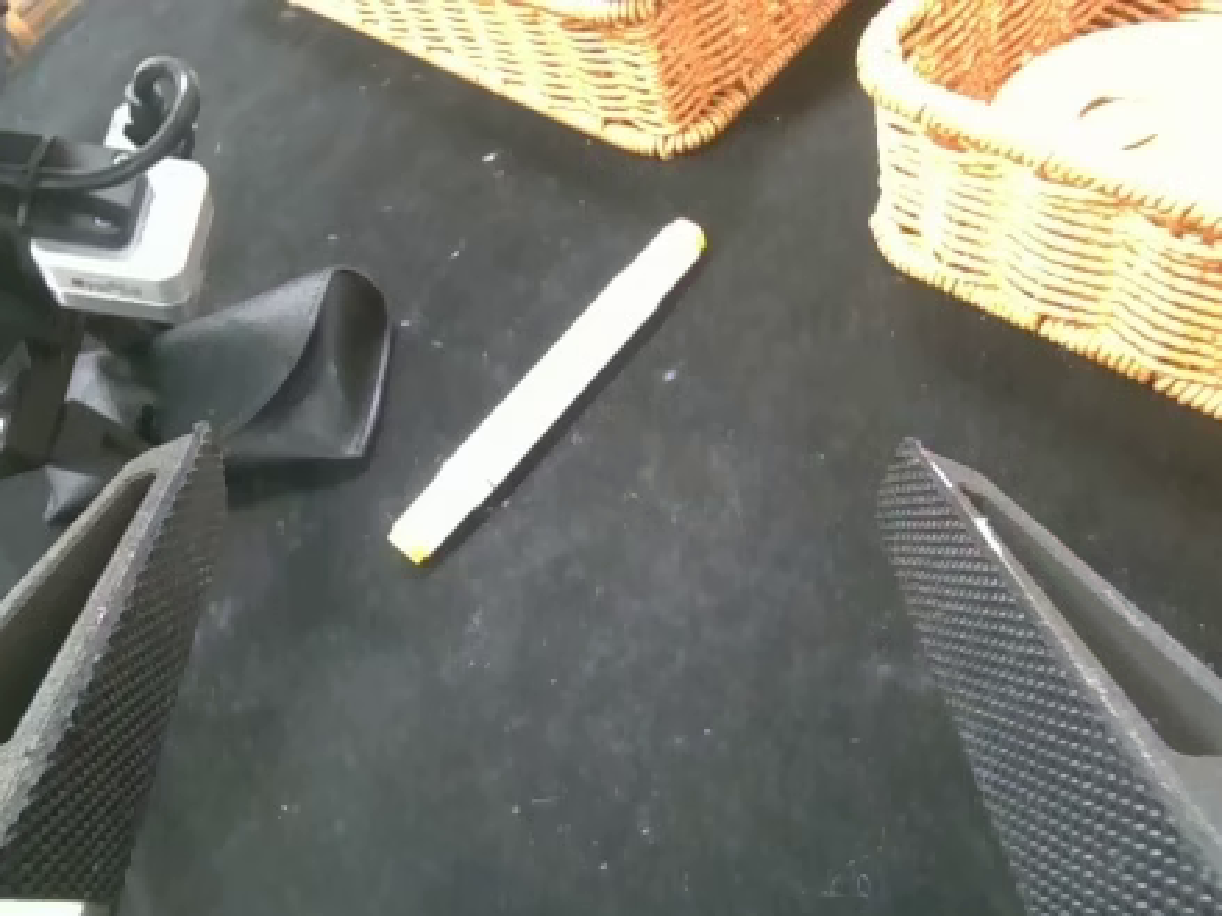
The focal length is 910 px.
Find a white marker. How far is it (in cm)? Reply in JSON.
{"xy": [469, 477], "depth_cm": 30.8}
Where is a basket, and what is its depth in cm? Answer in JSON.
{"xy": [1203, 282], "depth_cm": 20.3}
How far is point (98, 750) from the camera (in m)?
0.088
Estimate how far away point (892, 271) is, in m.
0.286
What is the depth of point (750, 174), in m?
0.330
